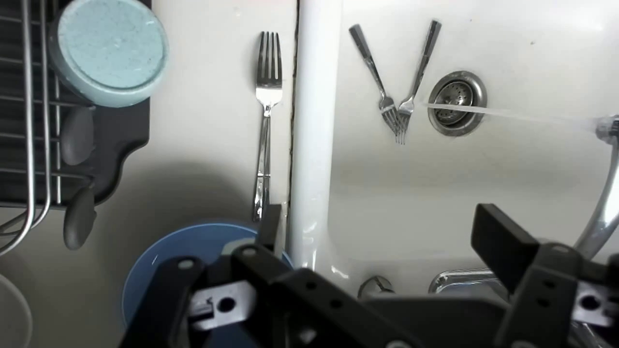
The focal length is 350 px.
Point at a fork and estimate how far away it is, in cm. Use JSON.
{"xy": [392, 120], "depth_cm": 59.1}
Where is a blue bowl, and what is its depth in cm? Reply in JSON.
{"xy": [198, 240], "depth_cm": 36.5}
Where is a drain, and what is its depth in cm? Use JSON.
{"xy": [458, 90], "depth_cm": 60.9}
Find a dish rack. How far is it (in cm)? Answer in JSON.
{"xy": [121, 132], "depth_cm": 33.1}
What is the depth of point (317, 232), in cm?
40.8
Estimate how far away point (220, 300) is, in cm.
11.2
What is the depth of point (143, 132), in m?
0.337
